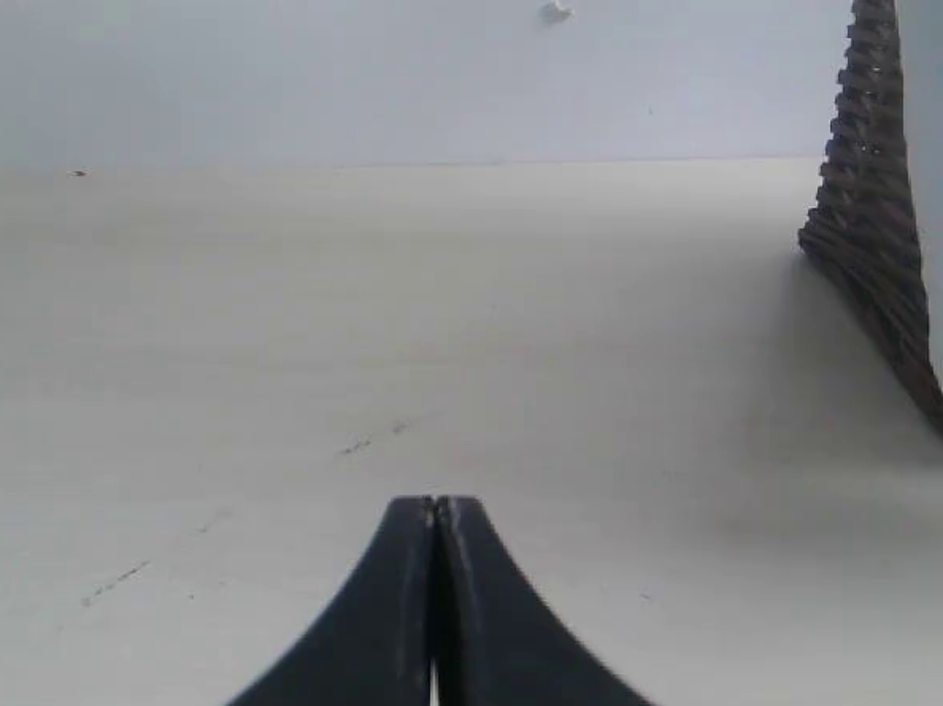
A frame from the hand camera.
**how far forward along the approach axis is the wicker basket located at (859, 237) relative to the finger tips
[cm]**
33.6

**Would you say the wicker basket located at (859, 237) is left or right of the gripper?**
right

